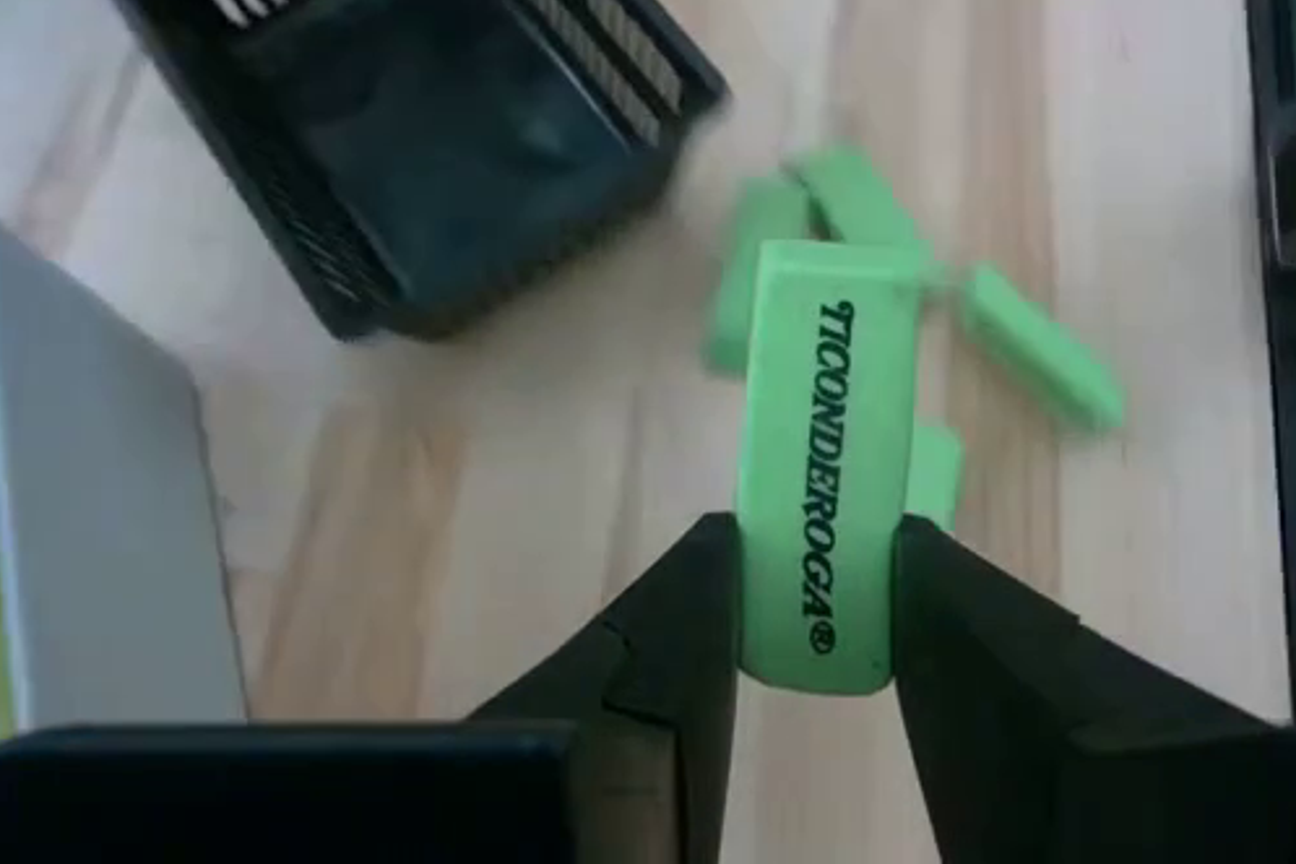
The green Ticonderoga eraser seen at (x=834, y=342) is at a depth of 10.6 cm.
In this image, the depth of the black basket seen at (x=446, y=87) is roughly 26.8 cm.
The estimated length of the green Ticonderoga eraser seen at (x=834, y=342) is 5.6 cm.
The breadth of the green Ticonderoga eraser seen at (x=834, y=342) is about 2.0 cm.
